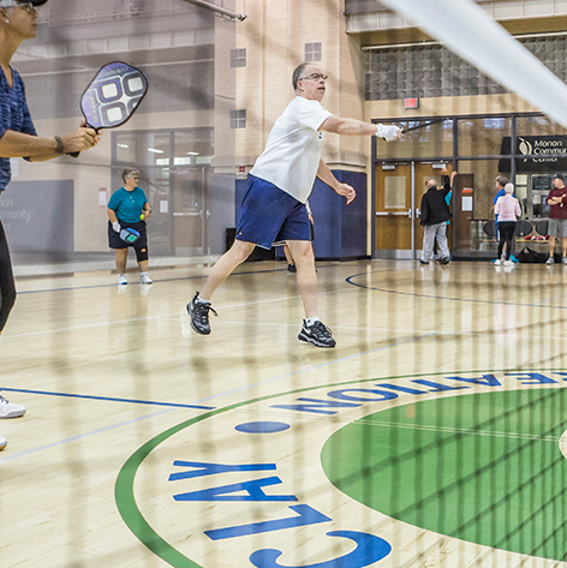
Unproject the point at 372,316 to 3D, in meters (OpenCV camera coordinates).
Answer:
(0.68, 0.25, 6.78)

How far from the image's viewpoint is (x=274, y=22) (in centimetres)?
1290

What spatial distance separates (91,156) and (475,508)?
41.0 feet

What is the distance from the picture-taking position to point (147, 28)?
47.4 feet

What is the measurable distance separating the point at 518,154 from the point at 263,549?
1547 cm

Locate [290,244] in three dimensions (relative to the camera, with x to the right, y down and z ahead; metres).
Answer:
(0.04, -0.23, 5.13)

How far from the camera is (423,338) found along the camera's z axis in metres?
5.47

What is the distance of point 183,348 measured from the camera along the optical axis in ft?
16.6

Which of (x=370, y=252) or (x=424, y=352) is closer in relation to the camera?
(x=424, y=352)

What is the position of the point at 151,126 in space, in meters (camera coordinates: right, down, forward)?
(-2.20, -2.64, 15.09)

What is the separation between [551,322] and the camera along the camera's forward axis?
6.30m

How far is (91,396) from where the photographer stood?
12.2ft

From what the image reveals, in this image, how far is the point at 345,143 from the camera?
16.7 meters

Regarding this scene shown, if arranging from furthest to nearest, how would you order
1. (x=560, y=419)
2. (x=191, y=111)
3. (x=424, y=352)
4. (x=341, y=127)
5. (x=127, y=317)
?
(x=191, y=111) > (x=127, y=317) > (x=424, y=352) > (x=341, y=127) > (x=560, y=419)

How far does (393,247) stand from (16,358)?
45.2 ft

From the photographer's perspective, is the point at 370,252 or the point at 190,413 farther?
the point at 370,252

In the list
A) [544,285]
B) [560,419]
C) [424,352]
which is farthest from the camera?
[544,285]

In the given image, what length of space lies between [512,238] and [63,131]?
745 cm

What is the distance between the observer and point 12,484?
2.48 m

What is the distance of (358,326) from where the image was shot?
614cm

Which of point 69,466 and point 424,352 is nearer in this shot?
point 69,466

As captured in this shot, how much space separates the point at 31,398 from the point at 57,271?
9.29m

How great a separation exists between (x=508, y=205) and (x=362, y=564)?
42.9ft
